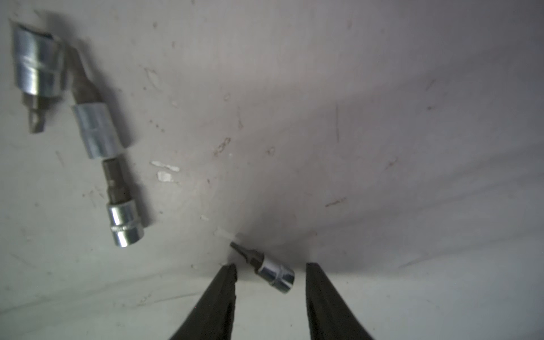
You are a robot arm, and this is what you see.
The surface at (441, 242) farther than the surface at (137, 43) by? -> From the camera, the surface at (441, 242) is more distant than the surface at (137, 43) by 1.3 in.
How much distance lies between the surface at (136, 23) and the surface at (137, 43), point to point? -> The surface at (137, 43) lies at a distance from the surface at (136, 23) of about 0.2 in.
From this vantage point, how far off is the surface at (136, 23)? -> In this image, the depth of the surface at (136, 23) is roughly 2.5 in.
Depth estimate for the surface at (121, 144), please. -> From the viewpoint of this photo, the surface at (121, 144) is 2.8 in away.
